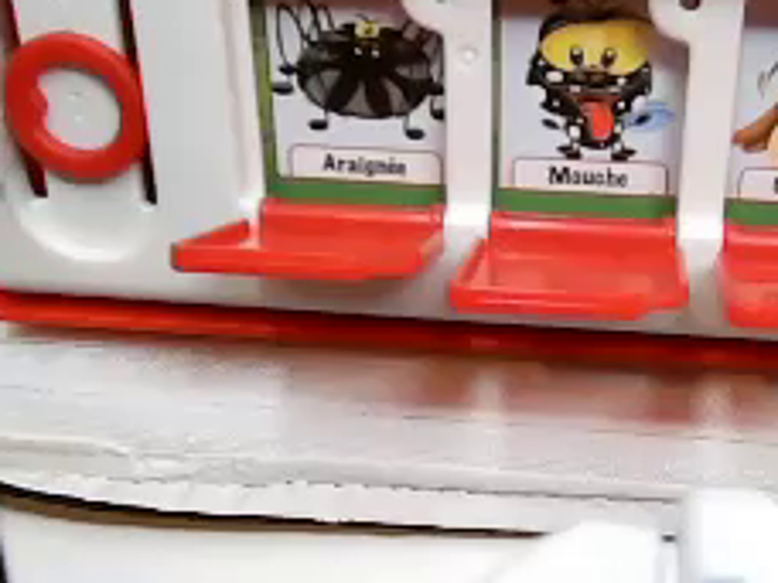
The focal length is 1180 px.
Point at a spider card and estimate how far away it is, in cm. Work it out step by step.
Position in the image: (353, 117)
Endpoints: (257, 92), (441, 92)
Apparent size = 441 - 257 = 184 px
Actual size: about 2.6 cm
Distance = focal length * actual size / apparent size = 1180 * 2.6 / 184 = 16.7 cm
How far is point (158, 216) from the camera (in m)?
0.166
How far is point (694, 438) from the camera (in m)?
0.174
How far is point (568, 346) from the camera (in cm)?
17.3
